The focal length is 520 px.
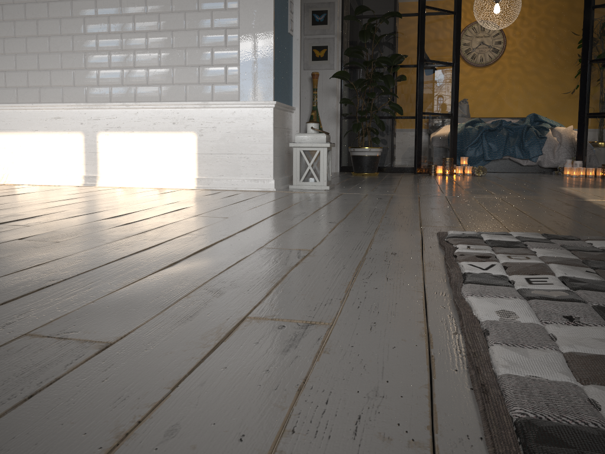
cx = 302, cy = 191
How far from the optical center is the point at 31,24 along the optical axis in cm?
377

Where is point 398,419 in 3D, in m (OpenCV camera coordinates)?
(0.11, 0.25, 0.58)

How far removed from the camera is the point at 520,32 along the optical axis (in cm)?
812

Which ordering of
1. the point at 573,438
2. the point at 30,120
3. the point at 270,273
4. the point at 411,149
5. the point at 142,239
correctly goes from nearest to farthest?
the point at 573,438
the point at 270,273
the point at 142,239
the point at 30,120
the point at 411,149

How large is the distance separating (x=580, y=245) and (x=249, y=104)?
2.40 meters

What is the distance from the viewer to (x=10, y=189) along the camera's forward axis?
349cm

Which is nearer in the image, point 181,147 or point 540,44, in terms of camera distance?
point 181,147

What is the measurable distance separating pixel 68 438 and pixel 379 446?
0.32 meters

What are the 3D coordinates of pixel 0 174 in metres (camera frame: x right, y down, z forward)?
(-2.28, -0.13, 3.95)

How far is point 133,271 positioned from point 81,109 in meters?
2.87

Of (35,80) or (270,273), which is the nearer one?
(270,273)

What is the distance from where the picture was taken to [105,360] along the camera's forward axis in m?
0.74

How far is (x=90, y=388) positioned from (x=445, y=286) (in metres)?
0.76

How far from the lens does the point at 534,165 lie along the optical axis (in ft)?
20.1

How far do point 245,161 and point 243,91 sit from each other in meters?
0.46

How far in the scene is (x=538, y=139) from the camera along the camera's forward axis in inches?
241

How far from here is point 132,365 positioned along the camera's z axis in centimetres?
72

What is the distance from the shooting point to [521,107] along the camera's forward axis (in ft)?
26.9

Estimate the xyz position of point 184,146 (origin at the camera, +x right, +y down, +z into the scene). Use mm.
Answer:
(-822, -307, 3625)

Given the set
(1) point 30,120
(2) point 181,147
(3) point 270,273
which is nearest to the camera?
(3) point 270,273

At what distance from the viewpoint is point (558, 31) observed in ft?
26.3

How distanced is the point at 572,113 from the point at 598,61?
284 cm

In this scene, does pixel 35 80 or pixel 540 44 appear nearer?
pixel 35 80
